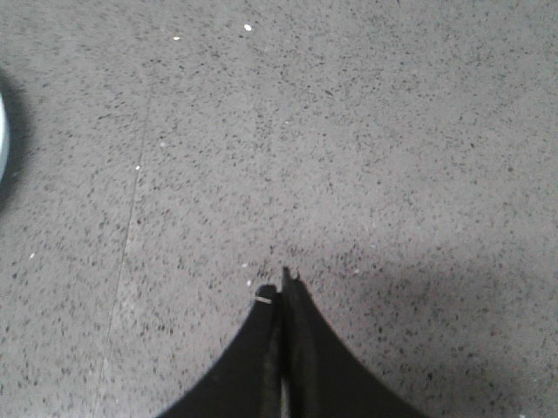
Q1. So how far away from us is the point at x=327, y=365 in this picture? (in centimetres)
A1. about 7.5cm

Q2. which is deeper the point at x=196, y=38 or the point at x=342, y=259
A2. the point at x=196, y=38

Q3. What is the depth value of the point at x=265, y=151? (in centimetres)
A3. about 28.3cm

